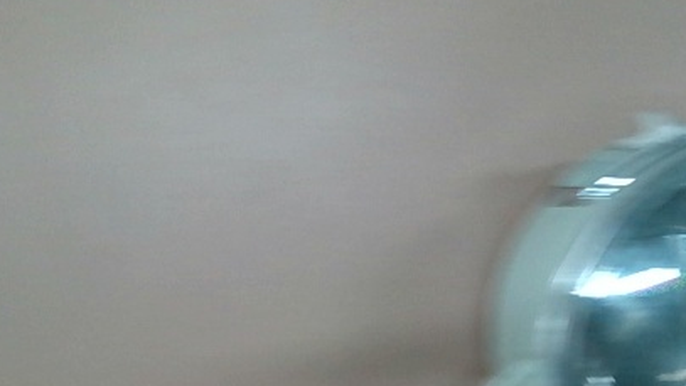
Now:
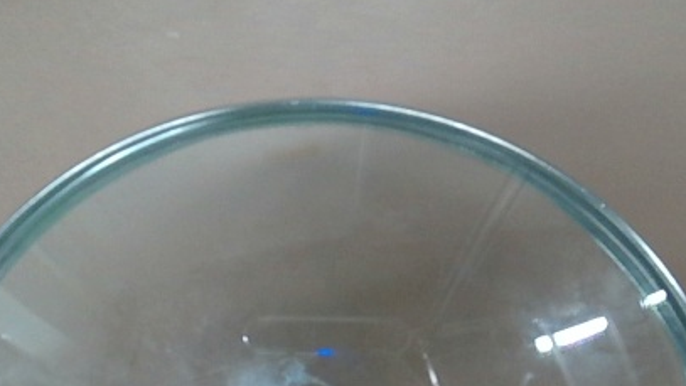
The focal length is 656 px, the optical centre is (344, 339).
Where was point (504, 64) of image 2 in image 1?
[232, 88]
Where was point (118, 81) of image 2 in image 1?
out of view
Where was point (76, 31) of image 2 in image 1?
out of view
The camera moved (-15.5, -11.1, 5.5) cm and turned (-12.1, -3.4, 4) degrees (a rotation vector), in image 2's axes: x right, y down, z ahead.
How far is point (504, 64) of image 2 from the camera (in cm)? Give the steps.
Match in image 1: (232, 88)
Lens distortion: small
Corrected for the turn = (232, 88) rotated by (12.1, 3.4, -4) degrees = (238, -76)
Shift in x = 238 - 504 = -266 px
Pixels from centre = 238 - 344 = -106 px
Depth = (focal length · move right - pixels from centre · move ahead) / shift = (656 · (-15.5) - (-106) · 5.5) / (-266) = (-10168 - (-583)) / (-266) = -9585 / (-266) = 36.0 cm
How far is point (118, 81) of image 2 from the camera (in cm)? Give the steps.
Match in image 1: out of view, so can't triangulate
Depth by eye ≈ 36.0 cm
